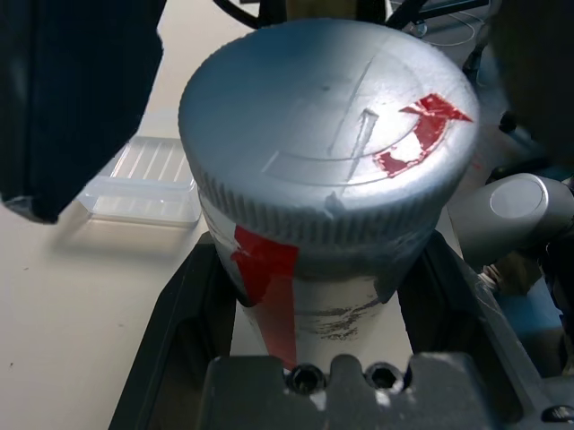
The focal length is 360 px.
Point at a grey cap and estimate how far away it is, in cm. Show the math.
Pixel: (327, 130)
Endpoints: (180, 131), (475, 131)
Apparent span = 475 - 180 = 295 px
Physical span ≈ 5.4 cm
Depth = focal length × physical span / apparent span = 360 × 5.4 / 295 = 6.6 cm
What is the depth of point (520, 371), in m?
0.065
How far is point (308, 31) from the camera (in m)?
0.080
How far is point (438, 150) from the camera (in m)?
0.062
